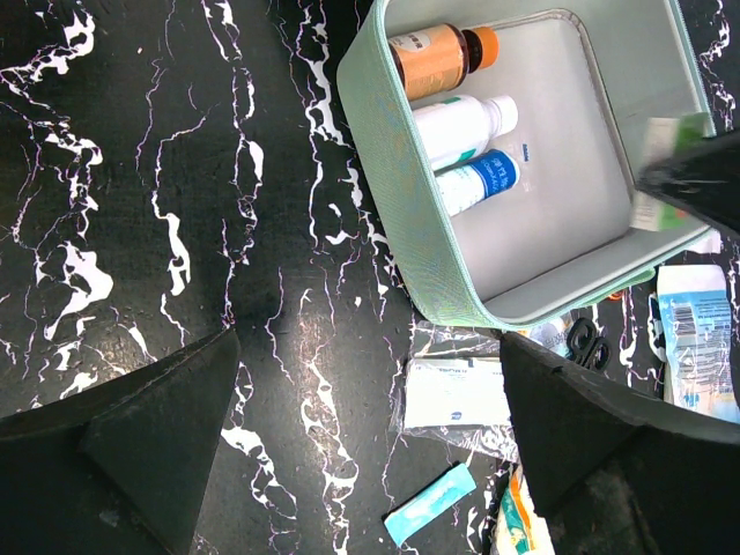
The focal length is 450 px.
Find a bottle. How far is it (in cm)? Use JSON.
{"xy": [435, 57], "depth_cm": 30.0}
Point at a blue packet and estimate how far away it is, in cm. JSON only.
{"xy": [456, 485], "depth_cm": 34.7}
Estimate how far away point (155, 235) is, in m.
0.28
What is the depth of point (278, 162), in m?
0.31
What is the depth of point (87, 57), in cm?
27.6
